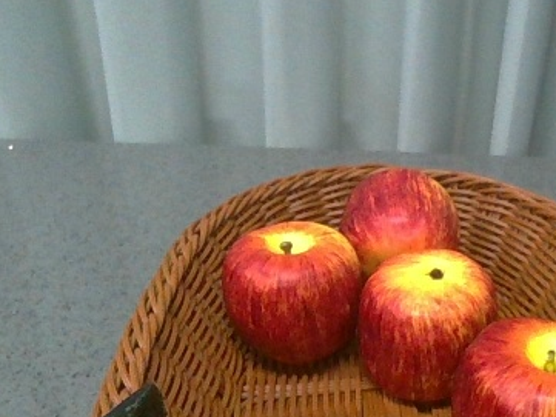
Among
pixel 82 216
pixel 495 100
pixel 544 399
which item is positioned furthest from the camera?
pixel 495 100

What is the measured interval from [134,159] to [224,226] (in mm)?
307

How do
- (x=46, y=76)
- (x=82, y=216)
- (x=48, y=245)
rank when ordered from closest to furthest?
(x=48, y=245) < (x=82, y=216) < (x=46, y=76)

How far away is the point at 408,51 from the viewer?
1.996ft

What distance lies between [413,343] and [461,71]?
44.3cm

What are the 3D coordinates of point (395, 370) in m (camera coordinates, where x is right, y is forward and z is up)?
(0.053, 0.272, -0.074)

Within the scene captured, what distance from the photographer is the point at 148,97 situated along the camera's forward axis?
26.36 inches

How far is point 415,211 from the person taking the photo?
32.8 cm

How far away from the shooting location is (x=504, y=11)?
593mm

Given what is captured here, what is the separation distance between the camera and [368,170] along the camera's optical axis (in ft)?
1.37

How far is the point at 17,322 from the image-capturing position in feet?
1.28

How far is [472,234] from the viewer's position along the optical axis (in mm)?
386

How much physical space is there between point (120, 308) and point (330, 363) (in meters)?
0.15

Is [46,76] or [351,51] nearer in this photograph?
[351,51]

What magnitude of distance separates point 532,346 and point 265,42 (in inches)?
18.18

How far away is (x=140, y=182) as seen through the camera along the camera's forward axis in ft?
1.93

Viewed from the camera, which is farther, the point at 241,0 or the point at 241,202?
the point at 241,0

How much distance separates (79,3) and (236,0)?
0.17 m

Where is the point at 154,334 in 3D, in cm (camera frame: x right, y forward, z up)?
(-5.1, 26.2, -5.3)

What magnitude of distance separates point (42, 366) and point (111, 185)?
0.26 metres

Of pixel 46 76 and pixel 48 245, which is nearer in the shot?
pixel 48 245

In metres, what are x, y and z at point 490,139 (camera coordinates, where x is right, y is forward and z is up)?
(0.227, 0.642, 0.074)

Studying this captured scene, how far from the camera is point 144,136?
688 millimetres
